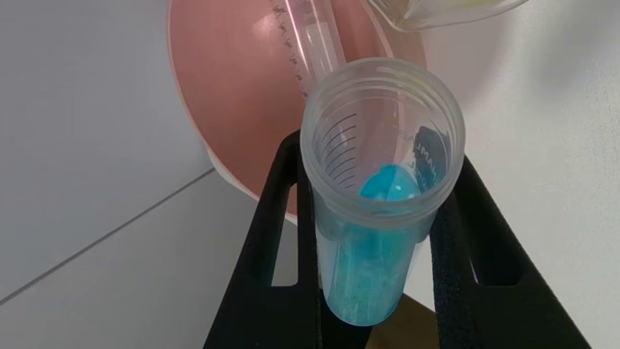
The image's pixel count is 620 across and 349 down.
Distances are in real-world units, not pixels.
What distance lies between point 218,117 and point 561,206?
0.203 m

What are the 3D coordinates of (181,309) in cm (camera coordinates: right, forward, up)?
(-13.8, 50.5, -14.5)

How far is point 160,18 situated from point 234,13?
88 mm

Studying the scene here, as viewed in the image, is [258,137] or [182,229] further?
[182,229]

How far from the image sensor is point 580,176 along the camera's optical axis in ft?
0.744

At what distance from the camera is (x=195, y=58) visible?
26.9 cm

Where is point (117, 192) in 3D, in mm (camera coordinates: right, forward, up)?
(-149, 362, -14)

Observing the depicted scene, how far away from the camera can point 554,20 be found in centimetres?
20.1

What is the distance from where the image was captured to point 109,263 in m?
0.389

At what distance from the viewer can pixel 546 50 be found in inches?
8.22

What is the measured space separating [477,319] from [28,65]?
281 mm

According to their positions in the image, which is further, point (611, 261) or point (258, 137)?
point (258, 137)

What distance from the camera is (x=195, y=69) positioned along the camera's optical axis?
271 millimetres

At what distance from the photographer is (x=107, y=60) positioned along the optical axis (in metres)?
0.303

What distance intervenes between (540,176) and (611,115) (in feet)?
0.160

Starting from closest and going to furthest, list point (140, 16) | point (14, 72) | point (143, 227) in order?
point (14, 72) < point (140, 16) < point (143, 227)

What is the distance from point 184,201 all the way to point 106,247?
0.264ft

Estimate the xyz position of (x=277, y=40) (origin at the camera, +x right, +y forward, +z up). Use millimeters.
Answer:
(-19, 278, 81)

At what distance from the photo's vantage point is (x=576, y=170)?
0.226 metres

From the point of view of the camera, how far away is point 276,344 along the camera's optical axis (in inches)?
2.79

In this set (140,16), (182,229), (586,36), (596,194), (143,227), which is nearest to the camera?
(586,36)
